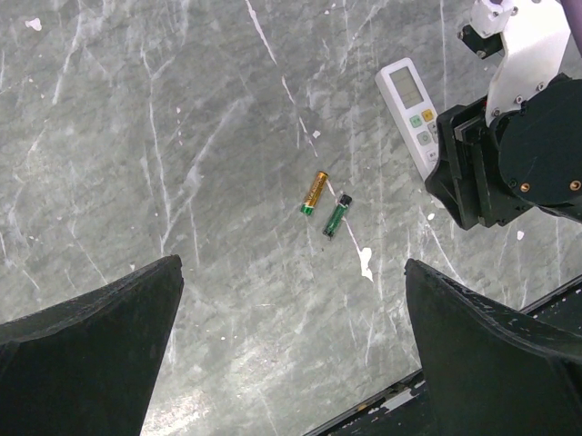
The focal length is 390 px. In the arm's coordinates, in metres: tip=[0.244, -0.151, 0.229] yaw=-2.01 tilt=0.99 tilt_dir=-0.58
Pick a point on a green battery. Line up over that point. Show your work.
Green battery: at (344, 203)
Spot straight below the gripper: (250, 257)
Gap right in the image ≈ 0.085 m
Gap up in the image ≈ 0.051 m
Image right, in the arm's axes = (cos(yaw), sin(yaw)) = (cos(-2.01), sin(-2.01)) = (-0.425, -0.905)
Image up, in the arm's axes = (-sin(yaw), cos(yaw)) = (0.905, -0.425)
Move = gap right × image right + gap up × image up = 0.085 × (-0.425, -0.905) + 0.051 × (0.905, -0.425) = (0.010, -0.099) m
Target = tip + move = (0.244, -0.151) + (0.010, -0.099) = (0.254, -0.250) m
Length of the move = √(0.010² + (-0.099)²) = 0.100 m
Lined up before the move (within 0.02 m)? 0.100 ≥ 0.02, so no
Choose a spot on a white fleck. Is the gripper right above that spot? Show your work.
White fleck: at (34, 23)
Spot straight below the gripper: (250, 257)
Gap right in the image ≈ -0.189 m
Gap up in the image ≈ 0.197 m
Image right, in the arm's axes = (cos(yaw), sin(yaw)) = (cos(-2.01), sin(-2.01)) = (-0.425, -0.905)
Image up, in the arm's axes = (-sin(yaw), cos(yaw)) = (0.905, -0.425)
Move = gap right × image right + gap up × image up = -0.189 × (-0.425, -0.905) + 0.197 × (0.905, -0.425) = (0.259, 0.087) m
Target = tip + move = (0.244, -0.151) + (0.259, 0.087) = (0.503, -0.064) m
Length of the move = √(0.259² + 0.087²) = 0.273 m
Lined up (within 0.02 m)? 0.273 ≥ 0.02, so no
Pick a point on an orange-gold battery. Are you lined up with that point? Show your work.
Orange-gold battery: at (309, 203)
Spot straight below the gripper: (250, 257)
Gap right in the image ≈ 0.053 m
Gap up in the image ≈ 0.050 m
Image right, in the arm's axes = (cos(yaw), sin(yaw)) = (cos(-2.01), sin(-2.01)) = (-0.425, -0.905)
Image up, in the arm's axes = (-sin(yaw), cos(yaw)) = (0.905, -0.425)
Move = gap right × image right + gap up × image up = 0.053 × (-0.425, -0.905) + 0.050 × (0.905, -0.425) = (0.023, -0.069) m
Target = tip + move = (0.244, -0.151) + (0.023, -0.069) = (0.267, -0.220) m
Length of the move = √(0.023² + (-0.069)²) = 0.073 m
Lined up (within 0.02 m)? 0.073 ≥ 0.02, so no
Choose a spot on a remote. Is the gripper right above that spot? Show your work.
Remote: at (397, 79)
Spot straight below the gripper: (250, 257)
Gap right in the image ≈ 0.134 m
Gap up in the image ≈ 0.171 m
Image right, in the arm's axes = (cos(yaw), sin(yaw)) = (cos(-2.01), sin(-2.01)) = (-0.425, -0.905)
Image up, in the arm's axes = (-sin(yaw), cos(yaw)) = (0.905, -0.425)
Move = gap right × image right + gap up × image up = 0.134 × (-0.425, -0.905) + 0.171 × (0.905, -0.425) = (0.098, -0.194) m
Target = tip + move = (0.244, -0.151) + (0.098, -0.194) = (0.342, -0.345) m
Length of the move = √(0.098² + (-0.194)²) = 0.217 m
Lined up (within 0.02 m)? 0.217 ≥ 0.02, so no
